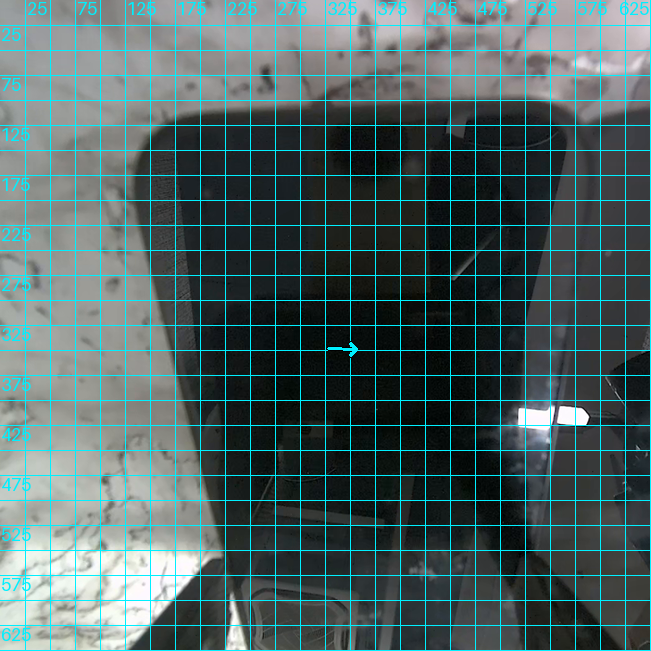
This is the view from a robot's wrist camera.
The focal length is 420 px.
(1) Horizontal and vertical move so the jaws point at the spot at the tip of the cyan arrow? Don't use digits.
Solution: zero centimetres to the left and five centimetres up
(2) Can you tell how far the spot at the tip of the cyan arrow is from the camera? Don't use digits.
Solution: eight centimetres
